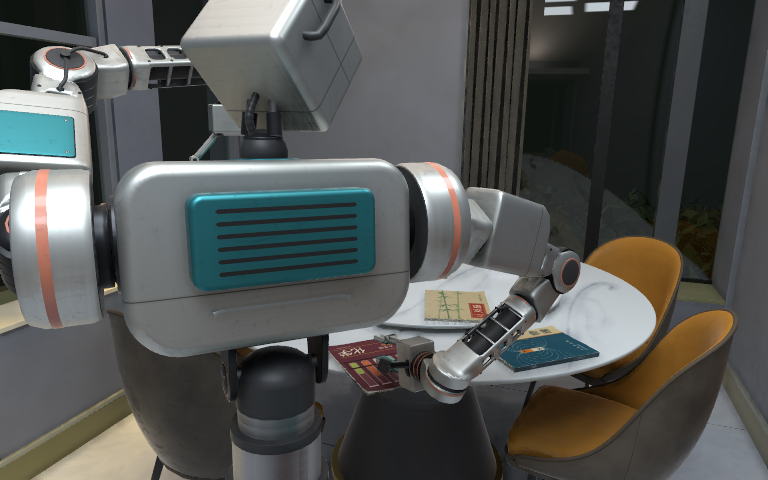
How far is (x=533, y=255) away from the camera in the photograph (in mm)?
1048

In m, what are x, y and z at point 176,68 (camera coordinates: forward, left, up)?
(1.054, 0.400, 0.331)

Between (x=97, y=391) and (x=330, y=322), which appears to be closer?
(x=330, y=322)

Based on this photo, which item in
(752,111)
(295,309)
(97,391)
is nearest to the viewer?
(295,309)

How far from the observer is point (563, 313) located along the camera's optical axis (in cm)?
170.1

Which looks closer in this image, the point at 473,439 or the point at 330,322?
the point at 330,322

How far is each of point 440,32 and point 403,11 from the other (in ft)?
0.829

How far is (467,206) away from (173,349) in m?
0.479

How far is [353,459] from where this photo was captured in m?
1.997

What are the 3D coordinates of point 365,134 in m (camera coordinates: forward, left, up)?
(3.359, 0.114, 0.648)

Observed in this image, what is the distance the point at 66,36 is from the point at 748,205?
127.46 inches

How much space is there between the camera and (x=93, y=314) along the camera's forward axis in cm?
68.1

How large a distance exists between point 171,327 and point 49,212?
0.638 ft

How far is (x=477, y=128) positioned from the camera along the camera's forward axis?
303.9 cm

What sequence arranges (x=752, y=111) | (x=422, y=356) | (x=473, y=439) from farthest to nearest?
(x=752, y=111) > (x=473, y=439) > (x=422, y=356)

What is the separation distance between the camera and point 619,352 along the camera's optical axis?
56.01 inches

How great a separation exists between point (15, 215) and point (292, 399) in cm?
42.5

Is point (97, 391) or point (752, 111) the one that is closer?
point (97, 391)

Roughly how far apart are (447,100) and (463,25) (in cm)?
41.1

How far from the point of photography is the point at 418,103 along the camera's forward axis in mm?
3211

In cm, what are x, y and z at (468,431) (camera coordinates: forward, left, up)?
(194.7, -30.1, -68.2)

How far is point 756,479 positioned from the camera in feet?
6.917

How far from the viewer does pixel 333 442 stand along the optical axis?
7.513 ft
